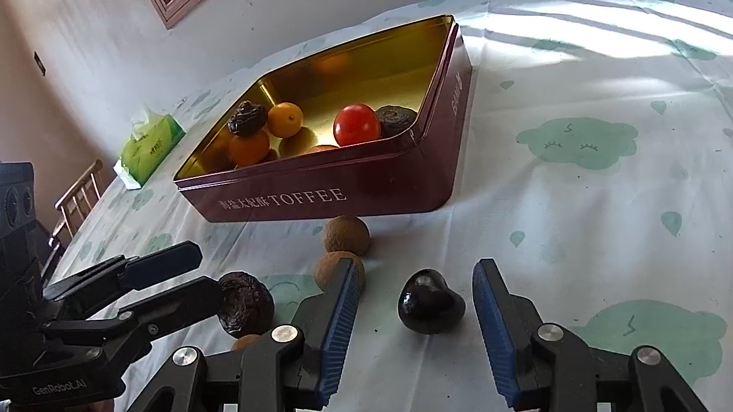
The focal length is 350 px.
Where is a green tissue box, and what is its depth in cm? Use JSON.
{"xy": [150, 143], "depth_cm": 45.1}
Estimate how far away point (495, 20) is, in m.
0.36
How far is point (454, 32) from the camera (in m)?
0.24
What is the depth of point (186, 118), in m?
0.61
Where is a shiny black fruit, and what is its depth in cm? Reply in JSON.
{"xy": [429, 301], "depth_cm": 12.8}
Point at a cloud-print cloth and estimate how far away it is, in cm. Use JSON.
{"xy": [640, 192], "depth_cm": 14.4}
